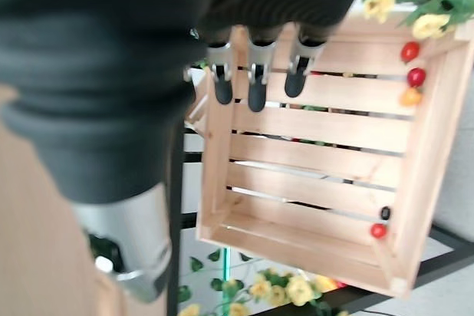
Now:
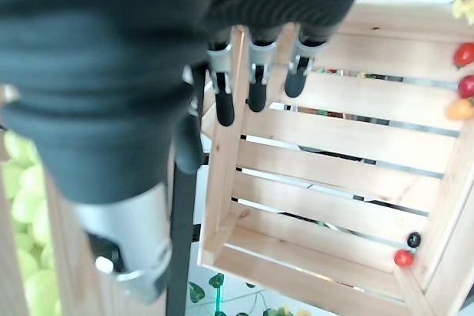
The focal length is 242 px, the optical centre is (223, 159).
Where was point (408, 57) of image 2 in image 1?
[364, 57]
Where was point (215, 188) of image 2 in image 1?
[210, 172]
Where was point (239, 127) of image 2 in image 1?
[230, 123]
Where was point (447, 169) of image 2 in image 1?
[406, 149]
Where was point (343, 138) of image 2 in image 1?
[318, 128]
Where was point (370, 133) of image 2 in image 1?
[341, 122]
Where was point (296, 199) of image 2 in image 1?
[283, 184]
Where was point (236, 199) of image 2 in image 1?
[230, 188]
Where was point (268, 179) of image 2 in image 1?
[257, 168]
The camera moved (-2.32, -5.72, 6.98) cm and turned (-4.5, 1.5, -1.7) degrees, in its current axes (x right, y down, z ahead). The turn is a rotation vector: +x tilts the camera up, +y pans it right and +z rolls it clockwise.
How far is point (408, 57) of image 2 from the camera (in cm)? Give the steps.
Match in image 1: (364, 57)
Lens distortion: small
Corrected for the turn = (364, 57) rotated by (4.5, -1.5, 1.7) degrees = (364, 40)
Parallax in x = 364 - 408 = -44 px
Pixels from centre = 364 - 223 = 141 px
Depth = (focal length * move right - pixels from centre * move ahead) / parallax = (242 * (-2.32) - 141 * 6.98) / (-44) = (-561.44 - 984.18) / (-44) = -1545.62 / (-44) = 35.1 cm
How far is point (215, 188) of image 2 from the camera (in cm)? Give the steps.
Match in image 1: (210, 172)
Lens distortion: small
Corrected for the turn = (210, 172) rotated by (4.5, -1.5, 1.7) degrees = (204, 153)
Parallax in y = 153 - 188 = -35 px
Pixels from centre = 153 - 159 = -6 px
Depth = (focal length * move down - pixels from centre * move ahead) / parallax = (242 * (-5.72) - (-6) * 6.98) / (-35) = (-1384.24 - (-41.88)) / (-35) = -1342.36 / (-35) = 38.4 cm
